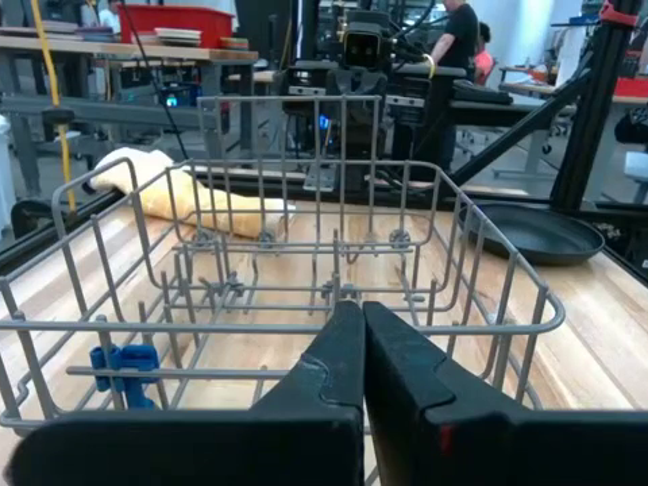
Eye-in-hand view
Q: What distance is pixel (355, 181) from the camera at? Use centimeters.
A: From the viewpoint of this photo, pixel (355, 181) is 73.5 centimeters away.
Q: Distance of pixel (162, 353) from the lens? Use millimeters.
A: Pixel (162, 353) appears at a camera distance of 357 millimeters.
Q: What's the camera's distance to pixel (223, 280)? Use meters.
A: The z-distance from the camera to pixel (223, 280) is 0.466 meters.
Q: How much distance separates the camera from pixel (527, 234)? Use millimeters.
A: Pixel (527, 234) appears at a camera distance of 650 millimeters.
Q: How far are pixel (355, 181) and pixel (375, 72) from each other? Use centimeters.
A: The Euclidean distance from pixel (355, 181) to pixel (375, 72) measures 23.0 centimeters.
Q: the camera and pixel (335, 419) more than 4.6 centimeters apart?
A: No.
